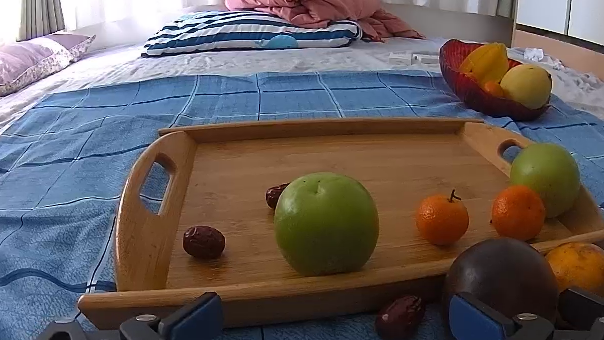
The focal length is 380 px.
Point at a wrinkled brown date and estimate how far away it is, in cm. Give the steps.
Pixel: (397, 322)
Edges: (381, 338), (421, 298)
Apparent size = √((421 − 381)² + (338 − 298)²) = 57 px
Real size ≈ 2.8 cm
Depth = focal length × real size / apparent size = 380 × 2.8 / 57 = 18.7 cm
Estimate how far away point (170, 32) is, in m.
1.063
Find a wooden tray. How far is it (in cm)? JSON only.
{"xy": [221, 169], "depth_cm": 32.6}
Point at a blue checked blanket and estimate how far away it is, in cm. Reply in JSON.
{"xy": [26, 230], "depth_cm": 23.3}
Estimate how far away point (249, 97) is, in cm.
54.0
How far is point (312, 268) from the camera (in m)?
0.190
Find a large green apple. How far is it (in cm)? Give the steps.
Pixel: (325, 219)
Edges: (274, 229), (377, 216)
Apparent size = √((377 − 274)² + (229 − 216)²) = 104 px
Real size ≈ 5.5 cm
Depth = focal length × real size / apparent size = 380 × 5.5 / 104 = 20.1 cm
